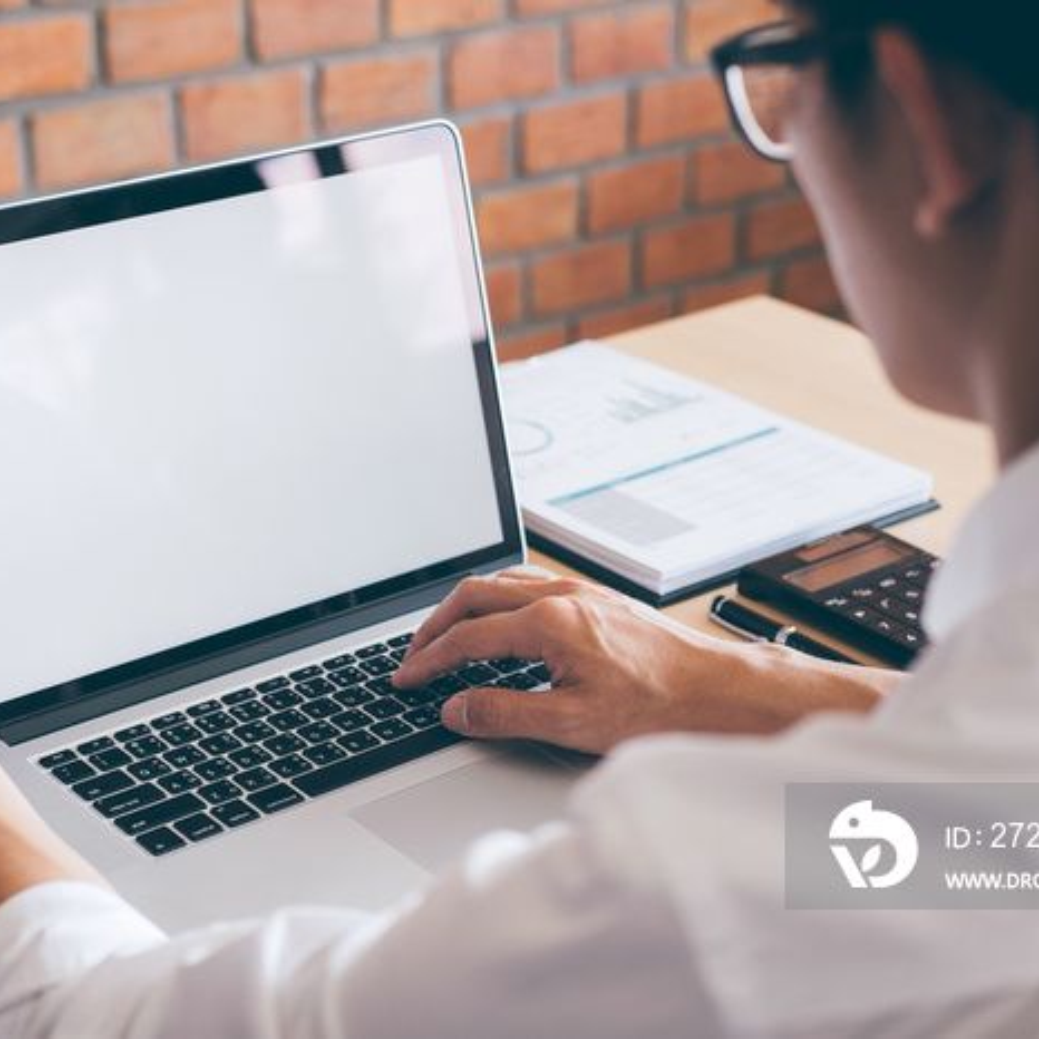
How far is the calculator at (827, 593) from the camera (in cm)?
107.7
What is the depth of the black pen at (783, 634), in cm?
105.1
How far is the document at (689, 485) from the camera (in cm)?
122.6
